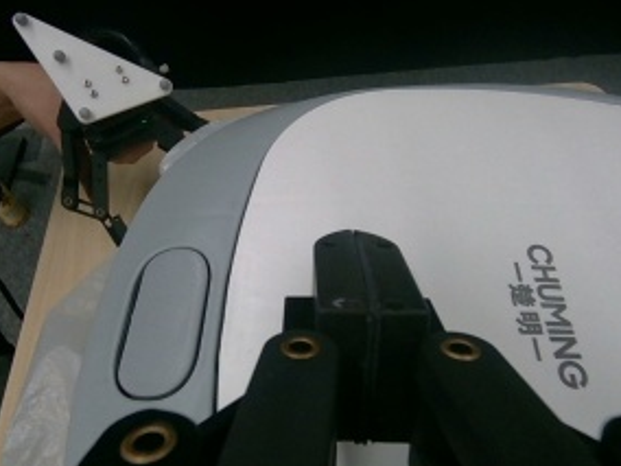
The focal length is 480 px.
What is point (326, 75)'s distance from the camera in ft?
4.56

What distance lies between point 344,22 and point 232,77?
344 mm

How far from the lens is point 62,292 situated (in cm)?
40.3

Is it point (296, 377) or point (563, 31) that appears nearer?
point (296, 377)

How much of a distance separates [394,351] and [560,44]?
1624mm

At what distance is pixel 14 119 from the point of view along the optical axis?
39.3cm

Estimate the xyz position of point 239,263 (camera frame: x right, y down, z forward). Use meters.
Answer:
(-0.020, 0.008, 0.130)

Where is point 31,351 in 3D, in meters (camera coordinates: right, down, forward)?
(-0.222, 0.094, 0.371)

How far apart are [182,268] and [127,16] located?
1239 mm

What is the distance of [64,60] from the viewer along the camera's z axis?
277 mm

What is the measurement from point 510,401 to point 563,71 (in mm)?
1772

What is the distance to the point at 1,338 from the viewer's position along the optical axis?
2.012ft

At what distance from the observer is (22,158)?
4.702 ft

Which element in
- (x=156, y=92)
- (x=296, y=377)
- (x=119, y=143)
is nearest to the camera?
(x=296, y=377)

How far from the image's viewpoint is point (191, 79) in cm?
134.3

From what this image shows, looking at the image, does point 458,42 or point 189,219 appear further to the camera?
point 458,42

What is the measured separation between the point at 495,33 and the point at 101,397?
4.894 feet

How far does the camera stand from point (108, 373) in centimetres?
11.5

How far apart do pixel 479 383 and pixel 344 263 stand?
0.04 m

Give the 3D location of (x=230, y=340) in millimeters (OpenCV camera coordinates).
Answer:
(-20, 26, 116)

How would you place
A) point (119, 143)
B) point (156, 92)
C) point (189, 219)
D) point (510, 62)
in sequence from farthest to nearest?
1. point (510, 62)
2. point (119, 143)
3. point (156, 92)
4. point (189, 219)

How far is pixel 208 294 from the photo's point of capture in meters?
0.12

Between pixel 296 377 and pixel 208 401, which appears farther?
pixel 208 401
